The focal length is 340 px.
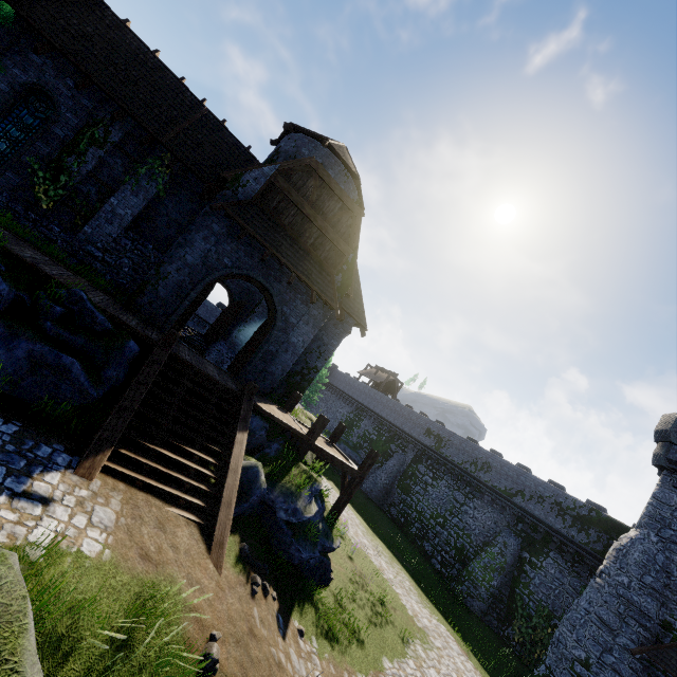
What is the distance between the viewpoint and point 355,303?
18906mm

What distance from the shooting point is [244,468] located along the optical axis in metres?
9.46

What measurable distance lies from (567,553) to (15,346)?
97.6ft

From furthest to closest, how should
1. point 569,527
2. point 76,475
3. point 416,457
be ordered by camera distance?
point 416,457 > point 569,527 > point 76,475

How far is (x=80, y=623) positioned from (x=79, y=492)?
87.5 inches

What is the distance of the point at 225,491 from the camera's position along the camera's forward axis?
26.8 ft

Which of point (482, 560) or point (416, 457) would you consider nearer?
point (482, 560)

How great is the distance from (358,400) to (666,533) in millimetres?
33312

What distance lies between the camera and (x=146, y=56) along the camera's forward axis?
14.2m

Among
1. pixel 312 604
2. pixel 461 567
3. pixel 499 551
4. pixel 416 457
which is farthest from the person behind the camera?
pixel 416 457

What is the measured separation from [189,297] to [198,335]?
39.1 ft

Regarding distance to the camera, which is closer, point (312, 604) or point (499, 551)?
point (312, 604)

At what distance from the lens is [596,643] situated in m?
16.3

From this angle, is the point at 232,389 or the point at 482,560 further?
the point at 482,560

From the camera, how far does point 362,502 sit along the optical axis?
30297mm

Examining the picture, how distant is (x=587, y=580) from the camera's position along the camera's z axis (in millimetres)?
20797

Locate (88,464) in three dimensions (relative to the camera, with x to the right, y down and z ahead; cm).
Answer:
(-467, 236, 632)

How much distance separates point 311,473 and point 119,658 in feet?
24.8

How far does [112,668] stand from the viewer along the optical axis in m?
4.22

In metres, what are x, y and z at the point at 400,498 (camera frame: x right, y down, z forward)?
(6.16, 15.96, 33.72)

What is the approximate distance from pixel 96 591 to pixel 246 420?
230 inches

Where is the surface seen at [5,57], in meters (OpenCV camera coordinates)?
(-11.40, -9.63, 11.60)

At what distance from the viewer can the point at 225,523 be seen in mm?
7641
